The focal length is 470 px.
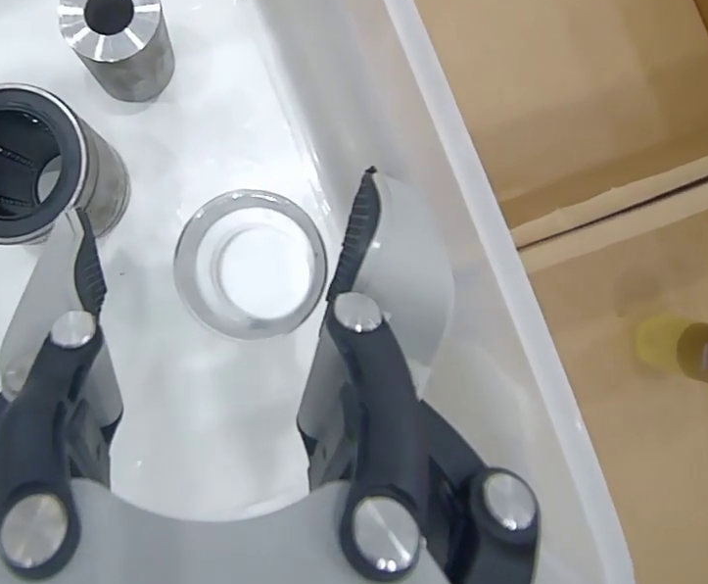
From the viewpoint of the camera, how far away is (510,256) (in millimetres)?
132

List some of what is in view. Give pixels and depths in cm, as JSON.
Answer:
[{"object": "black ribbed bore", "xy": [23, 168], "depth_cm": 16.0}]

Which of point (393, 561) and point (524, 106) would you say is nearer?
point (393, 561)

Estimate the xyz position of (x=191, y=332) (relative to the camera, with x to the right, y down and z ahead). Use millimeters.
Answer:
(-73, 19, 206)

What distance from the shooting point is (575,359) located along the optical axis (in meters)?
0.247

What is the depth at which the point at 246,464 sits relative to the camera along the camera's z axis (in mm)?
218

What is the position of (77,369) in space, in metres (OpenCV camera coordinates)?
(-0.047, 0.014, 0.075)

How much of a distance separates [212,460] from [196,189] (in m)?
0.122

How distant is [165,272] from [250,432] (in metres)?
0.081

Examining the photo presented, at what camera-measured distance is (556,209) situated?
0.169 m

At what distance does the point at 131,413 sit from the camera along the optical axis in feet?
0.667

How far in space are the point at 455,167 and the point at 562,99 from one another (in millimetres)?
142

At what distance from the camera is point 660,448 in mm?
262

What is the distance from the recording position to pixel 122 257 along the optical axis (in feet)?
0.639

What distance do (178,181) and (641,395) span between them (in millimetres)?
237

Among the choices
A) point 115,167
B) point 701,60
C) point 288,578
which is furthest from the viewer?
point 701,60

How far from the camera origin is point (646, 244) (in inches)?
9.87

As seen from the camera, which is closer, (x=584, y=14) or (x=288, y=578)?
(x=288, y=578)
